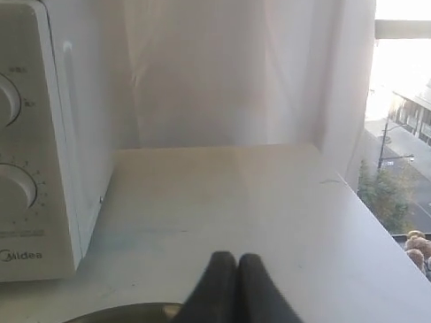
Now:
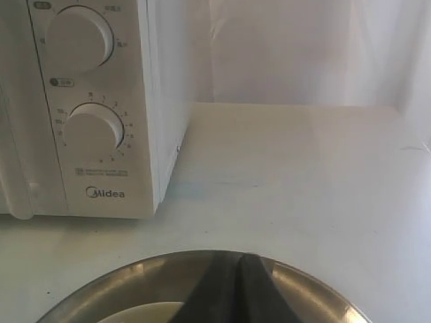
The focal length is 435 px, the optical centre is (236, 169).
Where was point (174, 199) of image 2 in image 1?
[99, 253]
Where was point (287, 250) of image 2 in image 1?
hidden
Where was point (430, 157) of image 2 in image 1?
[347, 189]
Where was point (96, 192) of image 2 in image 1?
[10, 255]
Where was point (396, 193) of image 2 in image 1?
[318, 226]
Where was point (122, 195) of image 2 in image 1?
[39, 255]
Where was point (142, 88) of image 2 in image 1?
[54, 146]
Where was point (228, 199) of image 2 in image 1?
[156, 247]
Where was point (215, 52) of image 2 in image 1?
[138, 100]
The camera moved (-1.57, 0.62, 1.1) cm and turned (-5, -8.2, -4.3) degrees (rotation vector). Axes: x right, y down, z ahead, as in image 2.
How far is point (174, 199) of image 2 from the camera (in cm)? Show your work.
In image 1: (99, 253)
Lens distortion: small
Without the rotation = (99, 253) rotated by (5, 8.2, 4.3) degrees = (162, 204)
Parallax in x = 162 - 174 = -12 px
Pixels from centre = 162 - 236 = -74 px
Depth = (focal length * move right - pixels from centre * move ahead) / parallax = (435 * (-1.57) - (-74) * 1.1) / (-12) = (-682.95 - (-81.4)) / (-12) = -601.55 / (-12) = 50.1 cm
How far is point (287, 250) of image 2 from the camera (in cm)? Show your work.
In image 1: hidden, so can't triangulate
Depth: about 42.6 cm
